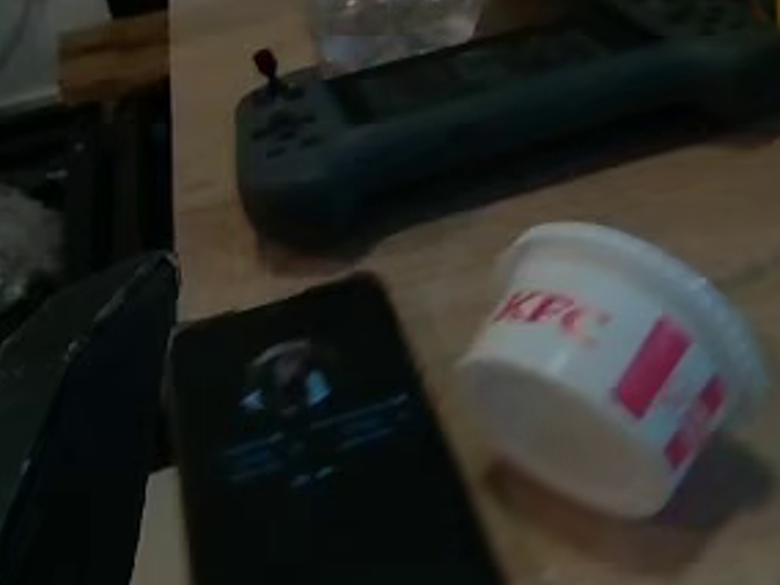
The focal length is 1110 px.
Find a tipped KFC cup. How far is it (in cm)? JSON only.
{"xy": [616, 363], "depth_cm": 23.8}
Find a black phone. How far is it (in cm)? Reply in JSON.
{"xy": [341, 509], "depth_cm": 26.7}
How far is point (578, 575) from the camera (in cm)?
25.3
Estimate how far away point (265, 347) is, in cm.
32.1
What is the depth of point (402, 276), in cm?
35.7
